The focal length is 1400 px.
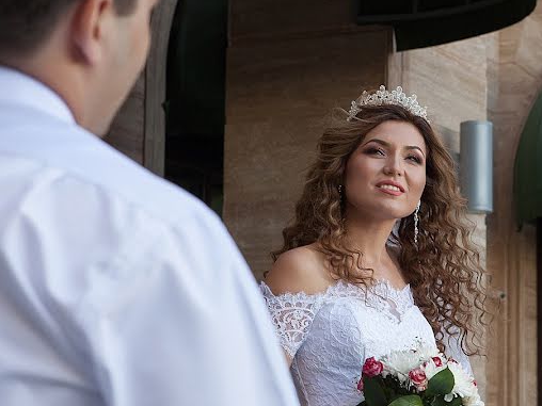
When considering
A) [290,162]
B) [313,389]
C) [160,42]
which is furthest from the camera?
[160,42]

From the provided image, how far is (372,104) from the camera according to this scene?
17.4ft

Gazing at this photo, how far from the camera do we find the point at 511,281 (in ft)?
42.4

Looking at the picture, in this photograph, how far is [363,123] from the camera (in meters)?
5.18

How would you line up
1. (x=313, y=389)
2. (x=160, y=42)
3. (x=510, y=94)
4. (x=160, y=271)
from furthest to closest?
(x=510, y=94) → (x=160, y=42) → (x=313, y=389) → (x=160, y=271)

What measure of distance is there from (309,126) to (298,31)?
57 cm

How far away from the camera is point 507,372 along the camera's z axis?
12715 mm

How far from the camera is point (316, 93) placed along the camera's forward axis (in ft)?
25.6

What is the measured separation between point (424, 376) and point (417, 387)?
0.13 feet

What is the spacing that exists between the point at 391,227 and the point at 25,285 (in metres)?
3.97

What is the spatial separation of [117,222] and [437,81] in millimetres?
7184

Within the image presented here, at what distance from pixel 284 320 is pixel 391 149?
0.84 metres

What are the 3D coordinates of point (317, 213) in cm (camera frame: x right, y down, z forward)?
(17, 4, 503)

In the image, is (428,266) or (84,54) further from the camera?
(428,266)

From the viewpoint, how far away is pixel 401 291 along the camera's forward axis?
504 cm

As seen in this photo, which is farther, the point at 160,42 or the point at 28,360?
the point at 160,42

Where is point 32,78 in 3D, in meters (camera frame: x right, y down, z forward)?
(-0.22, -0.12, 1.32)

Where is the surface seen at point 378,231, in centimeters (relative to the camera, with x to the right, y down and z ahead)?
(39, 10, 503)

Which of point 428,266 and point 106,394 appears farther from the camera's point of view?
point 428,266

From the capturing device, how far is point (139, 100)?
986cm

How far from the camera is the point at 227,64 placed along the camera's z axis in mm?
8066

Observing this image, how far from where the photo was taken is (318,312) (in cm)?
472

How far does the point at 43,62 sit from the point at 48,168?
5.8 inches
